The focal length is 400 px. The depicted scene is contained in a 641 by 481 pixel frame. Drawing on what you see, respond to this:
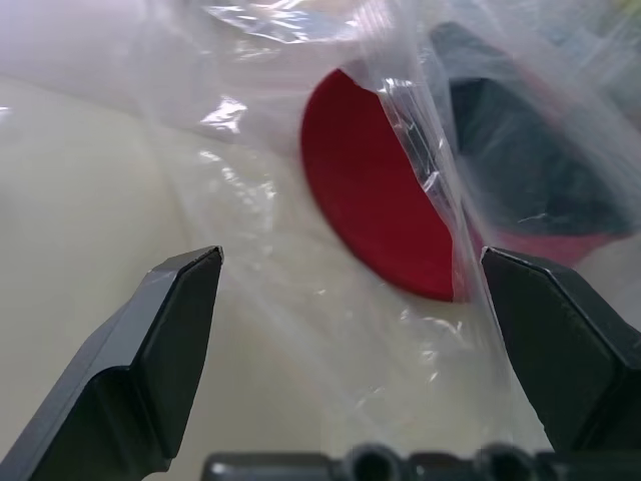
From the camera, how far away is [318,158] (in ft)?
0.630

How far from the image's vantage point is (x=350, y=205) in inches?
7.30

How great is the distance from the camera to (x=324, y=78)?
0.210 meters

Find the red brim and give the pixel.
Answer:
[376, 211]

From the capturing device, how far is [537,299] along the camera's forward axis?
7.8 centimetres

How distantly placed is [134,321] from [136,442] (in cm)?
2.0

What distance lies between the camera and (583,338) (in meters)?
0.065

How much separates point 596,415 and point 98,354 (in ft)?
0.259

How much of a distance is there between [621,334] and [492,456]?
29 mm

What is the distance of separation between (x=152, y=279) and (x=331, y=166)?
13.0cm

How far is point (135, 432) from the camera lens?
6.4 centimetres

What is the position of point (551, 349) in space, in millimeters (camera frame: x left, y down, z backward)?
(-43, 20, -74)

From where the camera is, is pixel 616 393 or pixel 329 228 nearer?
pixel 616 393

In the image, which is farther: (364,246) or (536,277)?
(364,246)

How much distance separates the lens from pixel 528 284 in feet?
0.266

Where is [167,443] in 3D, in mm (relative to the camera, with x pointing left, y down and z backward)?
(26, 35, -68)

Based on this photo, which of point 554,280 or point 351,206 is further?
point 351,206

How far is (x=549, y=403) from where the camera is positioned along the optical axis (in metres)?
0.073
